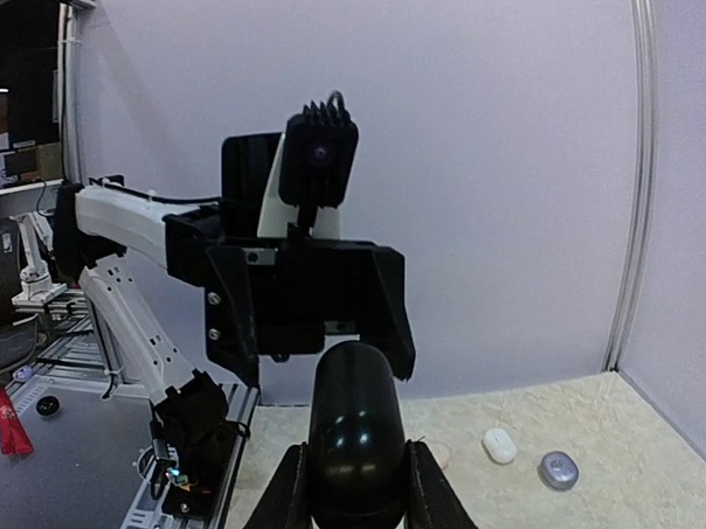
1. Work out how far the point at (145,341) is from the point at (530,176). In cm, please. Use a full sentence.
A straight line from the point at (145,341) to the point at (530,176) would be 61.7 cm long.
2. Distance of the point at (85,89) relative to the point at (431,401)? In cm, please. Use a full sentence.
The distance separating the point at (431,401) and the point at (85,89) is roughly 80.5 cm.
3. Let me know the depth of the point at (145,341). In cm, please. Use a full sentence.
From the viewpoint of this photo, the point at (145,341) is 43.2 cm away.
4. What's the range from the camera to the point at (85,89)? In cm, please. Tell me briefly.
The depth of the point at (85,89) is 52.9 cm.
5. Which of these two is further from the camera: the point at (440,505), the point at (431,401)? Use a full sentence.
Of the point at (440,505) and the point at (431,401), the one farther from the camera is the point at (431,401).
